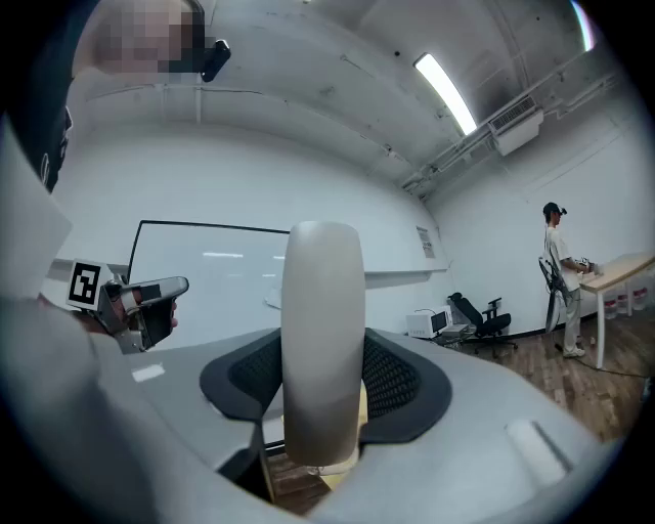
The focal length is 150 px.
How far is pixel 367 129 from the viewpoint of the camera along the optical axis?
1.715 metres

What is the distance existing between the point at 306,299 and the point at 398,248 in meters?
2.016

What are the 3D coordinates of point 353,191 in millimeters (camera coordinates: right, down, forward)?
(318, -834, 1820)

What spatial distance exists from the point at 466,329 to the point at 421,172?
2457mm

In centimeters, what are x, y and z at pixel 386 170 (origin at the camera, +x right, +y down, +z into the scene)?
(97.6, -148.3, 229.3)

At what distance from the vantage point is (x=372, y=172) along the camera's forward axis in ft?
7.176

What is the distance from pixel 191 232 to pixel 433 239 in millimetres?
3296

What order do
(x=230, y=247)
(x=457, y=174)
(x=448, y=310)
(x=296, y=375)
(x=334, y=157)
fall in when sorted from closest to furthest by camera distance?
(x=296, y=375), (x=230, y=247), (x=448, y=310), (x=334, y=157), (x=457, y=174)

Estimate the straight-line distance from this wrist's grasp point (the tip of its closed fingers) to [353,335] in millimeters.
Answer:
33

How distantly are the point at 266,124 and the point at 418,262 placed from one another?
8.799 feet

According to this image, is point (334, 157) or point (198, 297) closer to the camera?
point (198, 297)

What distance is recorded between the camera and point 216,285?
0.723 m

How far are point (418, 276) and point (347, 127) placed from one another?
2.247 meters

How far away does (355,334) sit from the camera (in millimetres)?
85

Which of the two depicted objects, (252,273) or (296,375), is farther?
(252,273)

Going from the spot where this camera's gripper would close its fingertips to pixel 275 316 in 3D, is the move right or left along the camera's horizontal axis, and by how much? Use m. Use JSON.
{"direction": "left", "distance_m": 0.289}

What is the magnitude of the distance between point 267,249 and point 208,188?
0.720 meters

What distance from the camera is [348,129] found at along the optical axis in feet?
4.914

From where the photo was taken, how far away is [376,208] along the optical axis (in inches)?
75.98

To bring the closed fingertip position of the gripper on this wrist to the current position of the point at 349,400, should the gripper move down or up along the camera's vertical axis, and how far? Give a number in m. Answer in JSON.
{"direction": "down", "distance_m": 0.033}

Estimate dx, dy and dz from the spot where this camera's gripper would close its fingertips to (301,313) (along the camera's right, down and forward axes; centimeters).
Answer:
(-0.8, -2.2, -2.3)

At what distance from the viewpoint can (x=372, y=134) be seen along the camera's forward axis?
67.06 inches

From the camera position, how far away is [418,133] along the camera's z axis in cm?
174.5

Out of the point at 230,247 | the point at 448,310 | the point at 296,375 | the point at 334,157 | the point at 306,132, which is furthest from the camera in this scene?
the point at 334,157

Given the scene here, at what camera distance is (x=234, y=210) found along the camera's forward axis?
3.320ft

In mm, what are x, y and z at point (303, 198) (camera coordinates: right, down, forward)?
(-230, -572, 1385)

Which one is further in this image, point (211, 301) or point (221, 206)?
point (221, 206)
